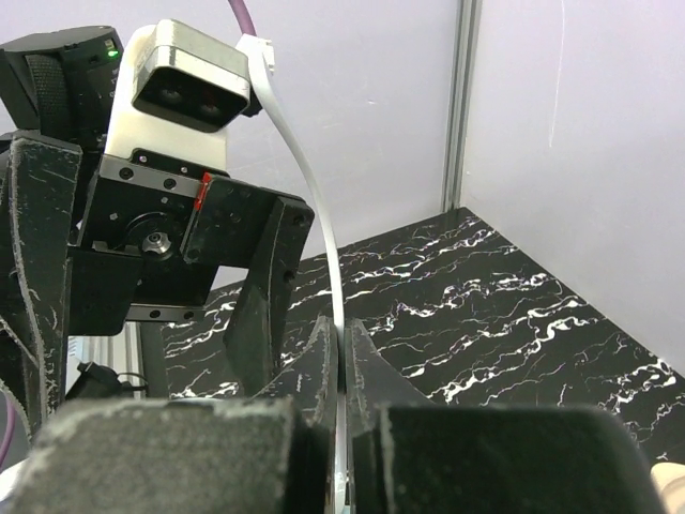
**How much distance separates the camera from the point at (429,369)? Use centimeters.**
Maybe 65.0 cm.

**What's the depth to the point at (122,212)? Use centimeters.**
Approximately 20.4 cm.

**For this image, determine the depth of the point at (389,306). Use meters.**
0.760 m, roughly.

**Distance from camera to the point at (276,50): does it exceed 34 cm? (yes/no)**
yes

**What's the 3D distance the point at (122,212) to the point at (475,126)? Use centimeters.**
roughly 78.6 cm

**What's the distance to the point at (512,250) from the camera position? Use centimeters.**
85.4 cm, roughly.

